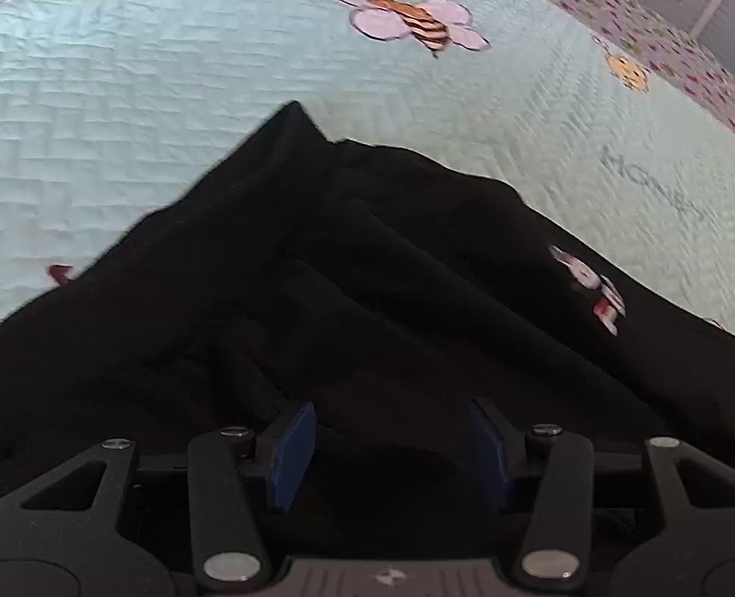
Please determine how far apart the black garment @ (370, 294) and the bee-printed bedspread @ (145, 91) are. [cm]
About 18.4 centimeters
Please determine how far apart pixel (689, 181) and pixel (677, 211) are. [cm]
About 8.4 centimeters
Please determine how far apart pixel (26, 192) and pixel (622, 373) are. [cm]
About 29.8 centimeters
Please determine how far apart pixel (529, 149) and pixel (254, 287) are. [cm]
About 26.9 centimeters
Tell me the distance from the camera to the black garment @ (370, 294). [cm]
About 22.0 centimeters
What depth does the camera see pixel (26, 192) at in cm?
About 20.9 centimeters
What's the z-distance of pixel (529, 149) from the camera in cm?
About 38.0 centimeters
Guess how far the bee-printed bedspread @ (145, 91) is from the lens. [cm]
About 27.7 centimeters
